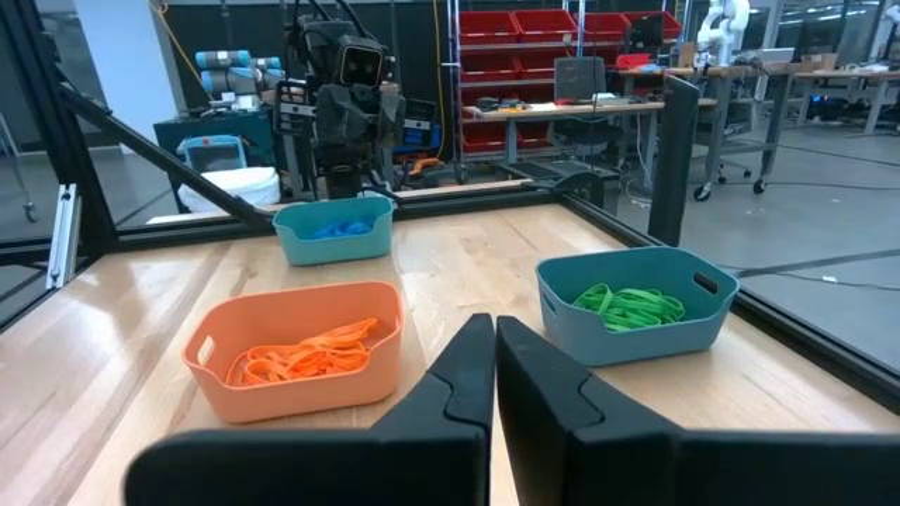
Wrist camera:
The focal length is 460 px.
<question>Forward gap along the tool axis between gripper tips and the dark teal basket located at (651, 340)?</question>
<answer>Approx. 0.217 meters.</answer>
<question>Find the left/right offset of the dark teal basket located at (651, 340) relative to the tips of the gripper.</question>
<answer>0.145 meters right.</answer>
<question>wrist cam: the dark teal basket located at (651, 340) above or below the jaws' center line, how far</question>
<answer>0.133 meters down.</answer>
